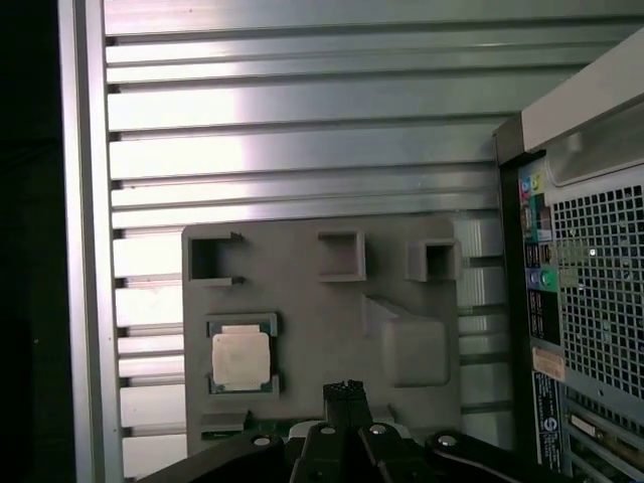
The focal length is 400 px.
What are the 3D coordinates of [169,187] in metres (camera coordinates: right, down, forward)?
(-0.123, -0.047, 0.325)

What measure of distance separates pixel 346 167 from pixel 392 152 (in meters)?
0.04

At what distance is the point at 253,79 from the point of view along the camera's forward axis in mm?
328

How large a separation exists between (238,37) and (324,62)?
74 millimetres

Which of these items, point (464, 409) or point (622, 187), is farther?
point (464, 409)

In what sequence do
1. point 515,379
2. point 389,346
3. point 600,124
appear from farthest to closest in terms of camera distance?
point 515,379
point 600,124
point 389,346

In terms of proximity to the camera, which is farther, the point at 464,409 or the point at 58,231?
the point at 58,231

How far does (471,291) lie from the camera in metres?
0.33

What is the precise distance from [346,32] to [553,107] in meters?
0.18

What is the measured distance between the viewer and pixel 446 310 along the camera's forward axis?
321 mm

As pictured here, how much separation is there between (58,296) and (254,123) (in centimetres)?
109.5

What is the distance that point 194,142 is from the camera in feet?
1.07

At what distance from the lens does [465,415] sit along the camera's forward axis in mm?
323

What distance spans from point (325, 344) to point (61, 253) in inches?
43.94

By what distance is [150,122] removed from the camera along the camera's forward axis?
32.5 cm

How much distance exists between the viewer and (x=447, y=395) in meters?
0.32

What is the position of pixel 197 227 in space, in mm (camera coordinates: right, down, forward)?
(-98, -14, 319)

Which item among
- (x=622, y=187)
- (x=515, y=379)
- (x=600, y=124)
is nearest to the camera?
(x=622, y=187)

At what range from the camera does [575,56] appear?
33.4cm

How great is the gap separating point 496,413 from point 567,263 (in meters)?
0.14

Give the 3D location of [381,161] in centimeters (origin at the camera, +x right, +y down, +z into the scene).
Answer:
(5.1, -6.9, 32.8)

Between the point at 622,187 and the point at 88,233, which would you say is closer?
the point at 622,187

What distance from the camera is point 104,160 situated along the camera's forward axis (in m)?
0.32
